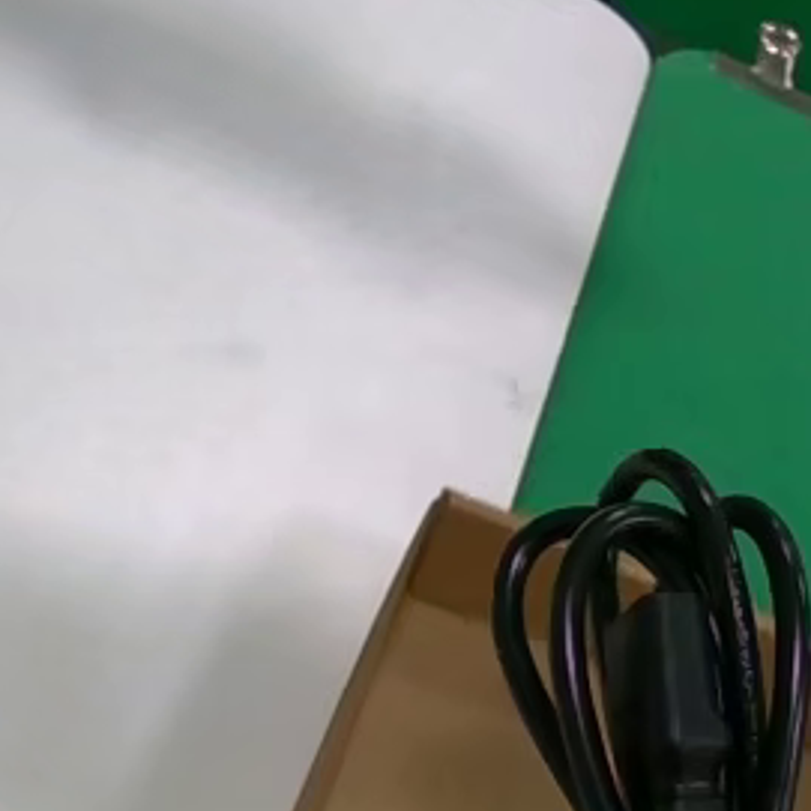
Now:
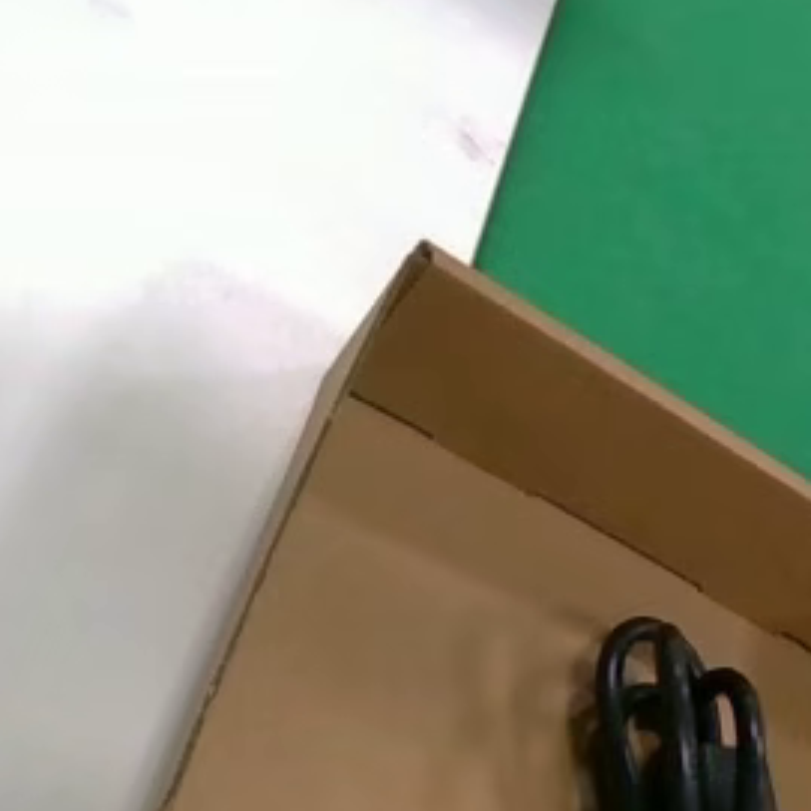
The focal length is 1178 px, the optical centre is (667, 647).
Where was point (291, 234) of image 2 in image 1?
[378, 486]
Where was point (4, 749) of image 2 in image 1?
out of view
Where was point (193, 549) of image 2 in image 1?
[309, 720]
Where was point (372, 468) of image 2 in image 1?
[440, 648]
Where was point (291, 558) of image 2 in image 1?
[380, 719]
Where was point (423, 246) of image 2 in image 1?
[445, 492]
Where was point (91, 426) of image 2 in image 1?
[239, 643]
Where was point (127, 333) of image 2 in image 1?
[262, 576]
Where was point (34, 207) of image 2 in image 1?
[200, 499]
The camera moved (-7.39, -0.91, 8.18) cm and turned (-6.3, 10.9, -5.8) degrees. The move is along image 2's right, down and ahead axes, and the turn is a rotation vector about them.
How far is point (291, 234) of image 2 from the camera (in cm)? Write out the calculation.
Same point in image 1: (378, 486)
Lens distortion: small
Without the rotation = (378, 486) rotated by (6.3, -10.9, 5.8) degrees = (142, 292)
Shift in x = 142 − 291 = -149 px
Pixels from centre = 142 − 667 = -525 px
Depth = (focal length × move right − pixels from centre × move ahead) / shift = (1178 × (-7.39) − (-525) × 8.18) / (-149) = (-8705.42 − (-4294.5)) / (-149) = -4410.92 / (-149) = 29.6 cm
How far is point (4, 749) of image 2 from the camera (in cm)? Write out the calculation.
Same point in image 1: out of view, so can't triangulate
Estimated depth ≈ 21.2 cm
